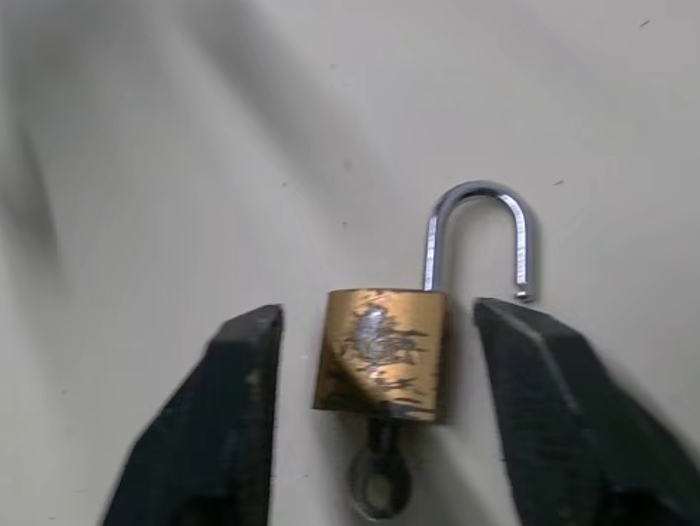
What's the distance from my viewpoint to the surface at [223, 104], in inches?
Approximately 6.1 inches.
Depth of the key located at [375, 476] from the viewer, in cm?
Approximately 10.3 centimeters.
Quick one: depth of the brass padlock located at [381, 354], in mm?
Approximately 100 millimeters.
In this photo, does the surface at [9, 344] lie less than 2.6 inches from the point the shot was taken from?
No.
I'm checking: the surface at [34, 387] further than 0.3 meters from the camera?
No.
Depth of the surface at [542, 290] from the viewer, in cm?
Approximately 10.5 centimeters.
